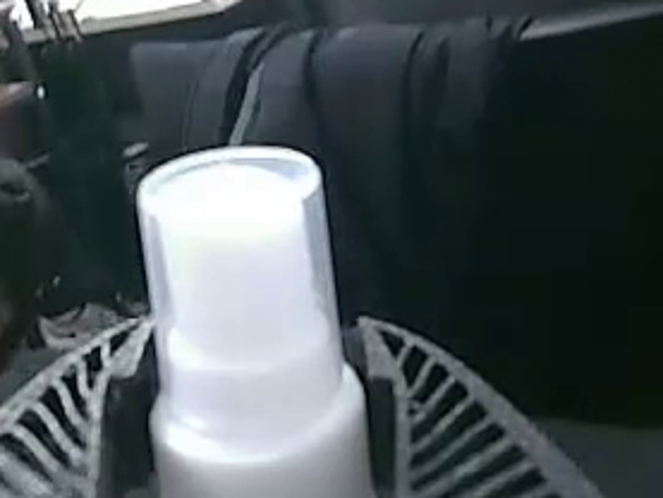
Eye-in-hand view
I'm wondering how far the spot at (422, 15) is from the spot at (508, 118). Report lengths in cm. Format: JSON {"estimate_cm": 13.9}
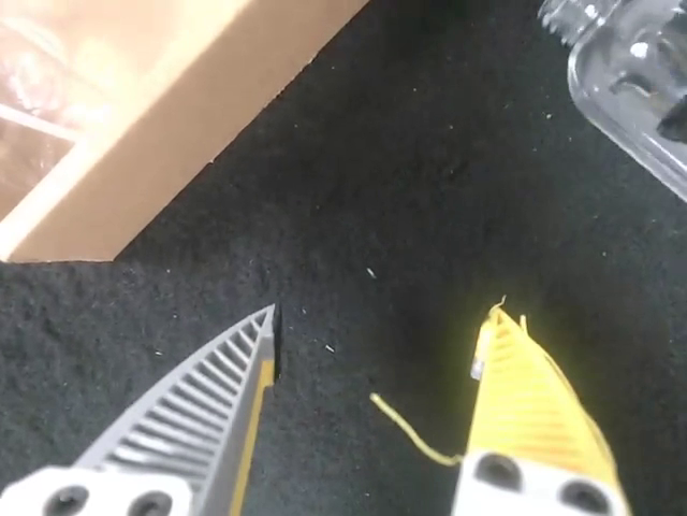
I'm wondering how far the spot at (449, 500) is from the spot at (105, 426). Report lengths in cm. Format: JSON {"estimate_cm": 12.3}
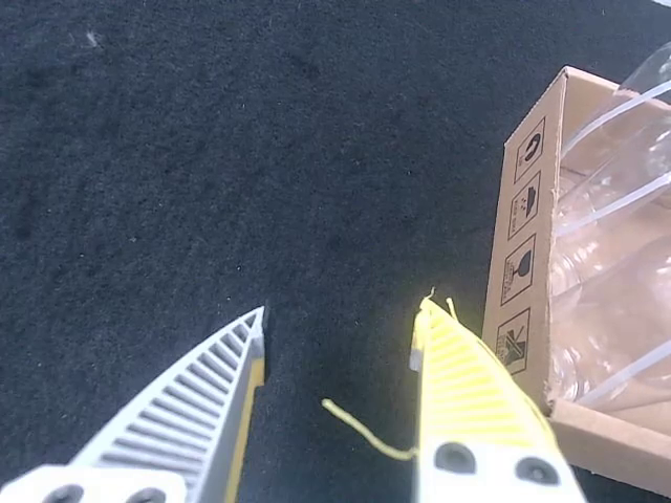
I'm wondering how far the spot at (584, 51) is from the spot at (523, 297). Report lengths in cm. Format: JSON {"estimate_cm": 21.3}
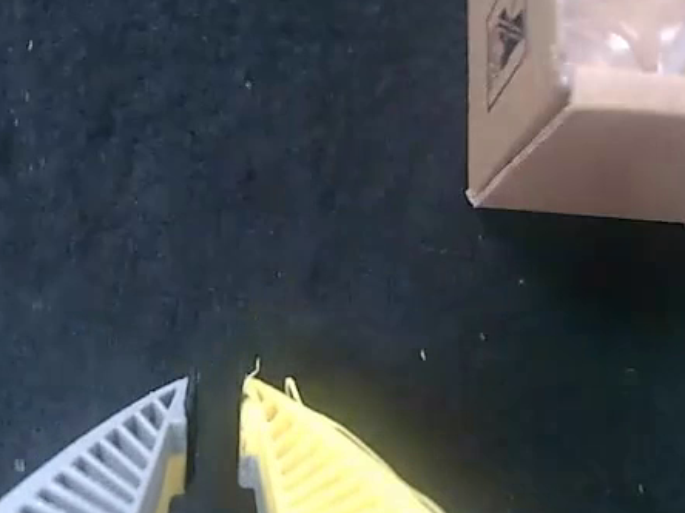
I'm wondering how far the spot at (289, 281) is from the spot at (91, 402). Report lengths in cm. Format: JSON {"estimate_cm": 5.0}
